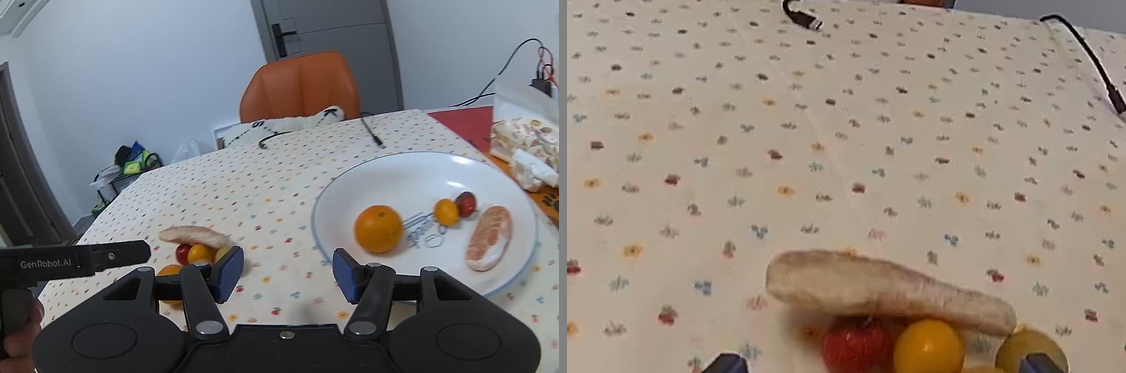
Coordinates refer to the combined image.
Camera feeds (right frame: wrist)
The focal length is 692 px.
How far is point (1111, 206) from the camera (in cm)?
37.8
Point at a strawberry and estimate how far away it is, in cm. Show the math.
Location: (858, 350)
Endpoints: (820, 353), (891, 353)
Apparent size = 891 - 820 = 71 px
Actual size: about 2.4 cm
Distance from the camera = focal length * actual size / apparent size = 692 * 2.4 / 71 = 23.4 cm
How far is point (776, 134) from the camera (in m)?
0.360
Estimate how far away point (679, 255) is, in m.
0.267
